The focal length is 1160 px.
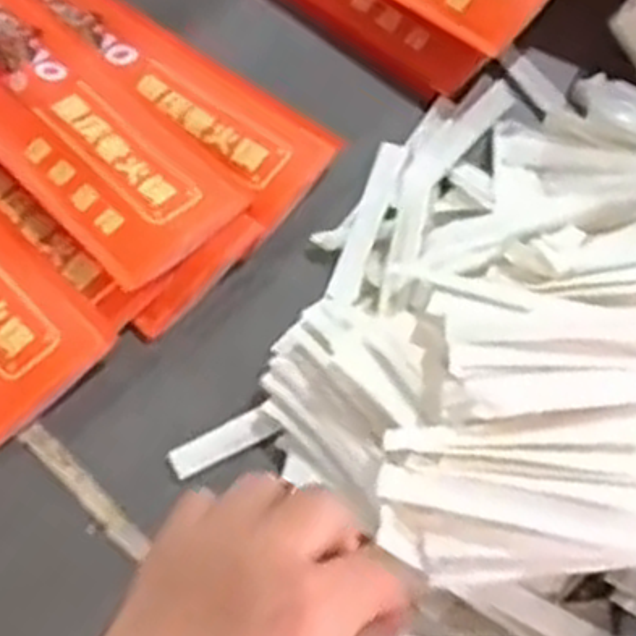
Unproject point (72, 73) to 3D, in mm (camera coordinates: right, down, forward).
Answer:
(-116, -114, 529)

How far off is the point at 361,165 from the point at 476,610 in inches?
7.70

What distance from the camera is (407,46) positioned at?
55.9 cm

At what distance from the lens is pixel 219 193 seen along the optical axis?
1.662ft

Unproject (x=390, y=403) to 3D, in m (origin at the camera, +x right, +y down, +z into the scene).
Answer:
(0.027, 0.031, 0.450)

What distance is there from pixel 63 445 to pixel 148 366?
47mm

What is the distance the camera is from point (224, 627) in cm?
36.3

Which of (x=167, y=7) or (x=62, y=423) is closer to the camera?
(x=62, y=423)

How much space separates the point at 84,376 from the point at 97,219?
0.068 metres

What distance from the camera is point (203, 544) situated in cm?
39.1

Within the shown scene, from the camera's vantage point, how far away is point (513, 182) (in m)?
0.501

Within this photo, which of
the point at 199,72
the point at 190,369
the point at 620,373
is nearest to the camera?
the point at 620,373

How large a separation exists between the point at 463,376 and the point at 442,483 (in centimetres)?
3.9

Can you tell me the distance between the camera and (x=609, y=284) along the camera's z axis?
1.473ft

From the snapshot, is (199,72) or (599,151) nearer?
(599,151)

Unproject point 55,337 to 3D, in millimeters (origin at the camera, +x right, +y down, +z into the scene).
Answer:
(-109, 8, 479)

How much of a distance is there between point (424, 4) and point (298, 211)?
0.121 meters

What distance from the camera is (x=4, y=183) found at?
0.508m

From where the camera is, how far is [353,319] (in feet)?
1.550

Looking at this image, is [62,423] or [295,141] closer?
[62,423]

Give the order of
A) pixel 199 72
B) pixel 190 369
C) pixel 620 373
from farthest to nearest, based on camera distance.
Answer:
pixel 199 72 → pixel 190 369 → pixel 620 373

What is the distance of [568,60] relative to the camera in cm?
57.0

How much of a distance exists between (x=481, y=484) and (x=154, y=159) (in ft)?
0.649
